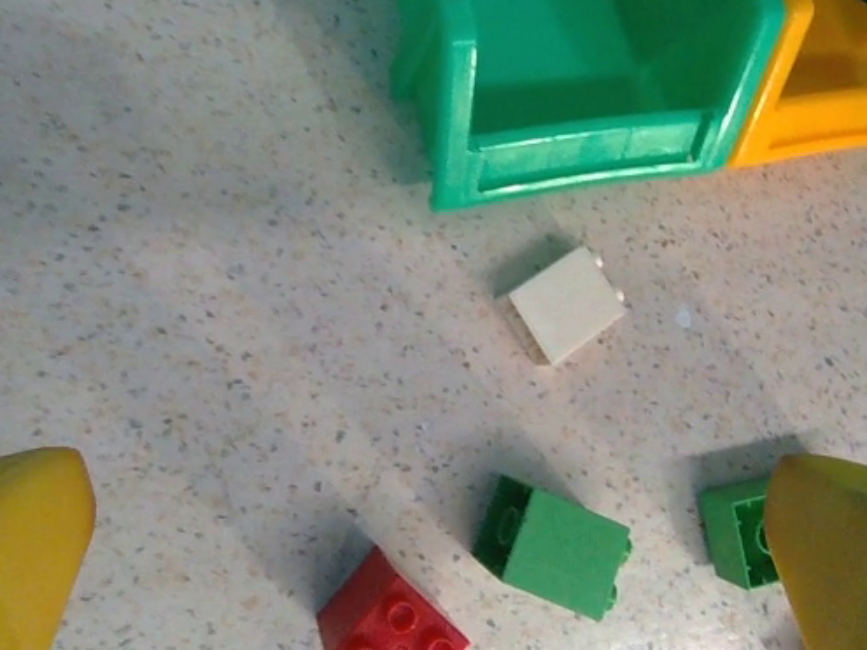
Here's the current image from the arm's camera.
From the image, the width of the small green brick at [552, 542] is estimated at 3.2 cm.
A grasp on the cream brick at [566, 305] requires a jaw opening of about 4.1 cm.
Of the red brick at [391, 631] and the cream brick at [566, 305], the one in front from the camera's view is the red brick.
The estimated length of the small green brick at [552, 542] is 4.9 cm.
The depth at the small green brick at [552, 542] is 22.4 cm.
